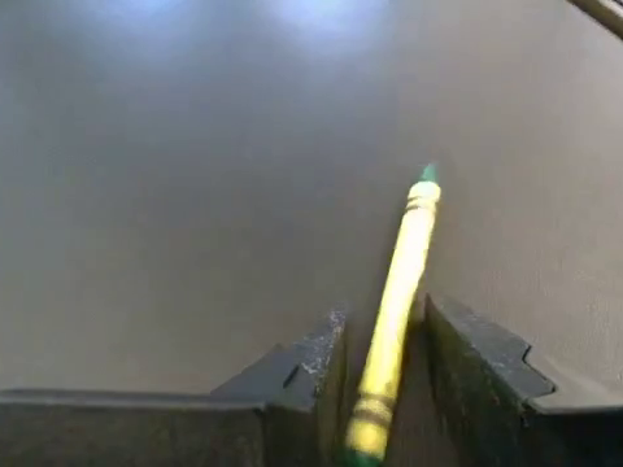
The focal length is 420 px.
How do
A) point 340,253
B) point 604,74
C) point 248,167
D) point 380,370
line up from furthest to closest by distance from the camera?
point 604,74, point 248,167, point 340,253, point 380,370

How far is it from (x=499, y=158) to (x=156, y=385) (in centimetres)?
12.6

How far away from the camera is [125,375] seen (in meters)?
0.101

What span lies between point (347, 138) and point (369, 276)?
5.6 centimetres

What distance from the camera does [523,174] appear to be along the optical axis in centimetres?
13.8

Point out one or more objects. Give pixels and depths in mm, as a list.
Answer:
- crayon (399,280): 108 mm

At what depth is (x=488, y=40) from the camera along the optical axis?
18.6 cm

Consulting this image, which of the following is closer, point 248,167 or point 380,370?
point 380,370

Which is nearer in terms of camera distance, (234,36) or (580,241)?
(580,241)

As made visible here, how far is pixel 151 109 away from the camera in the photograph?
0.520 feet

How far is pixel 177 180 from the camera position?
0.138 metres

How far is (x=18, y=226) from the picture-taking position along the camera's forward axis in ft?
0.420

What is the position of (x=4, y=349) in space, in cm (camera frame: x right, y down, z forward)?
(-7.4, 2.8, 10.6)

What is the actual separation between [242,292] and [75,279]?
0.045 meters

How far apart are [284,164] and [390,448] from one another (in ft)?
0.297

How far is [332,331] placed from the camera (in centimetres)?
8.8

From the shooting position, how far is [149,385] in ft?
0.327

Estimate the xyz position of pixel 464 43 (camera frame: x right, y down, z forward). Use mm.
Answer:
(68, -85, 184)
